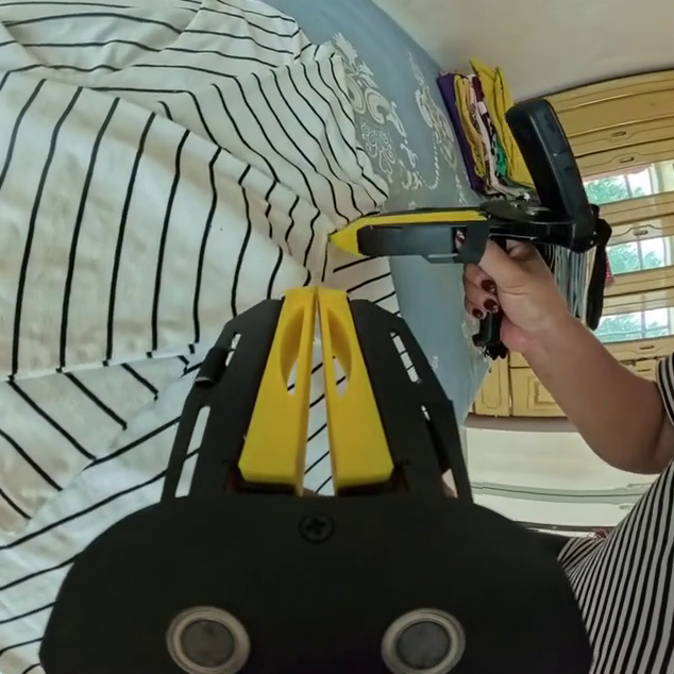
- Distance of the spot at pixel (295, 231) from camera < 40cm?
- yes
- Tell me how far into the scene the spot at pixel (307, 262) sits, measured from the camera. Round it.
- 21cm
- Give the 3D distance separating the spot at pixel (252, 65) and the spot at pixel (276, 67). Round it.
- 3cm
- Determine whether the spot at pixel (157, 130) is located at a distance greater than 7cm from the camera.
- yes
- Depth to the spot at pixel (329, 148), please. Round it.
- 23cm
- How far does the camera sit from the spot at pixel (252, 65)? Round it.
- 17cm
